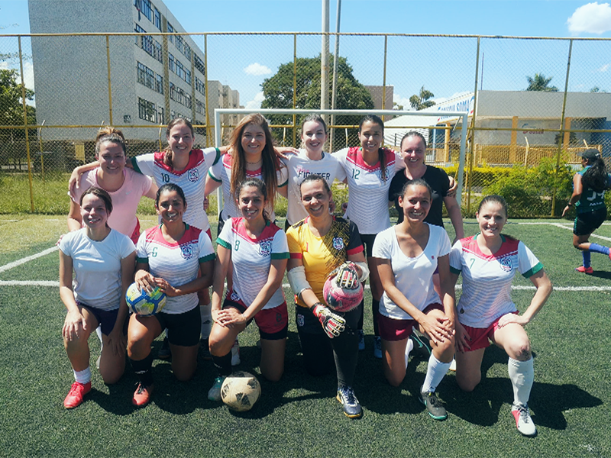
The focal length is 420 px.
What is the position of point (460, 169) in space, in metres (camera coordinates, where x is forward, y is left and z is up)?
(7.61, -2.78, 1.08)

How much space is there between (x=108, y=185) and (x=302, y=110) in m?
5.38

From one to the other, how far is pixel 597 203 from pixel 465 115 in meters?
2.84

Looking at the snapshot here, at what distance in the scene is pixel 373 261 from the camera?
132 inches

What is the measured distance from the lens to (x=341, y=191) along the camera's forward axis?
1135cm

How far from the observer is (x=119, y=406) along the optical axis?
2859mm

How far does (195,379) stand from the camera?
127 inches

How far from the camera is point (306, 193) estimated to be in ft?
10.0

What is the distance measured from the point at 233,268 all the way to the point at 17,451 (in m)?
1.66

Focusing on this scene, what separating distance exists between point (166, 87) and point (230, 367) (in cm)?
1151

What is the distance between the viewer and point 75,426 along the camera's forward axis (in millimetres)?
2637

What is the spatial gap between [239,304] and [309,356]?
0.67m

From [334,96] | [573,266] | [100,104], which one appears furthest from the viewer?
[100,104]

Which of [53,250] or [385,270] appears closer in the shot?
[385,270]

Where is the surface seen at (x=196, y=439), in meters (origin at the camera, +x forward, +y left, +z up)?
(2.54, 0.65, -1.26)

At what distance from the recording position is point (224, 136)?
11586mm

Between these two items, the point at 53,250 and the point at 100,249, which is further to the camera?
the point at 53,250

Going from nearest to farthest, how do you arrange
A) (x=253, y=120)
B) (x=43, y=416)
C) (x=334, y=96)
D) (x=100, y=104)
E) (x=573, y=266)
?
(x=43, y=416), (x=253, y=120), (x=573, y=266), (x=334, y=96), (x=100, y=104)

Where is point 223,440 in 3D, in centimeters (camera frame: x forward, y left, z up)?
(254, 49, -127)

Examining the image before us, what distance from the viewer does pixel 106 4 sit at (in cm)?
3069

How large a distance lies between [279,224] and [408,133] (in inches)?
244

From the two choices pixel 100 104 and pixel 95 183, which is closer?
pixel 95 183

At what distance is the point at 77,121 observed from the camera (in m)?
27.3
